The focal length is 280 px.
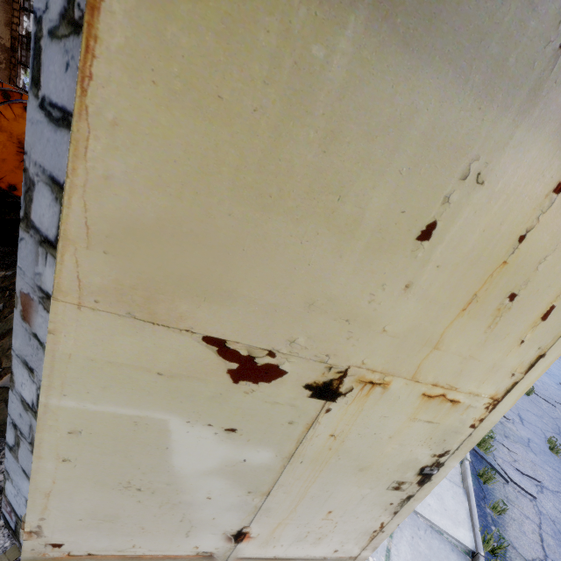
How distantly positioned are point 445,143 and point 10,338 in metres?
4.12

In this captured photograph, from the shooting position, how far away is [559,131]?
113 cm

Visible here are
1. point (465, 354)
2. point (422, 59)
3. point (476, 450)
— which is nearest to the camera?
point (422, 59)

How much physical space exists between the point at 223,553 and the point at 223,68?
3076 mm

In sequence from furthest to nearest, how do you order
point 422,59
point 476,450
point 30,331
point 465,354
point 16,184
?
point 16,184
point 476,450
point 465,354
point 30,331
point 422,59

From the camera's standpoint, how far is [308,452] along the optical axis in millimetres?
1790

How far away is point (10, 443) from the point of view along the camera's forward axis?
65.4 inches

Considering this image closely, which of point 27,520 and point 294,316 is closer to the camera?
point 294,316

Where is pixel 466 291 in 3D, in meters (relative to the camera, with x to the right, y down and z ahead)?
(0.94, 0.06, 1.42)

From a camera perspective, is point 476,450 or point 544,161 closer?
point 544,161

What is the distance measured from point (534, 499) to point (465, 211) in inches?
258

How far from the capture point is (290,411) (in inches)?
63.1

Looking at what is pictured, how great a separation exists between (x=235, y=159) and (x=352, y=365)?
1176 millimetres

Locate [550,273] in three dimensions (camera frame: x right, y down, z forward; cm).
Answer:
(140, -3, 145)

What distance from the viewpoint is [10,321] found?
120 inches

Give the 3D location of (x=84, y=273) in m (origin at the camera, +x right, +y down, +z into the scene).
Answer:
(-0.76, -0.03, 1.09)

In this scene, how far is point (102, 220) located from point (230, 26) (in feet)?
2.48

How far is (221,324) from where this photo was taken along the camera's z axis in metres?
1.29

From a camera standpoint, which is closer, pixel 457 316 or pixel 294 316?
pixel 294 316

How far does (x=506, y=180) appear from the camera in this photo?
1.19 meters

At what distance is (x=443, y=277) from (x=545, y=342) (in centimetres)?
94

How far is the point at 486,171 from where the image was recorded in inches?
45.7

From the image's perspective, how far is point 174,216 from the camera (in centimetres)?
105
